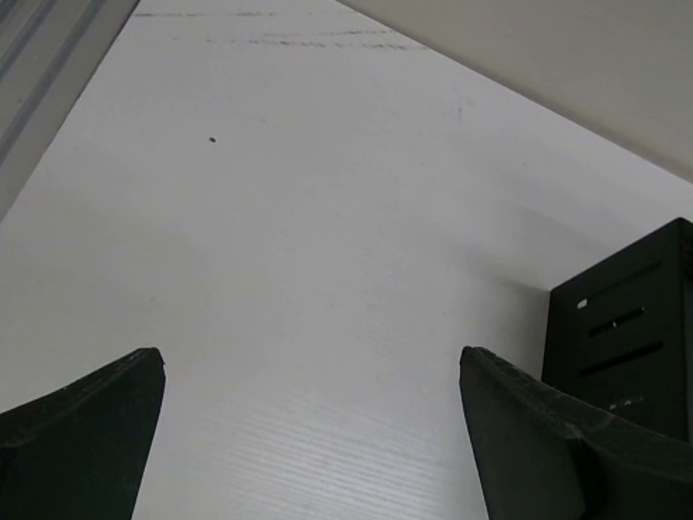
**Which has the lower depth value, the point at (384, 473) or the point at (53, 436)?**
The nearer one is the point at (53, 436).

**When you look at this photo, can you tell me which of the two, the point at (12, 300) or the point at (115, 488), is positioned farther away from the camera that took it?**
The point at (12, 300), by depth.

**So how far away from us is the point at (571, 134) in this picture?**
Roughly 59.1 centimetres from the viewpoint.

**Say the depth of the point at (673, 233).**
It's about 37.5 centimetres away.

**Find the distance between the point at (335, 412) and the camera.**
That's 36.2 centimetres.

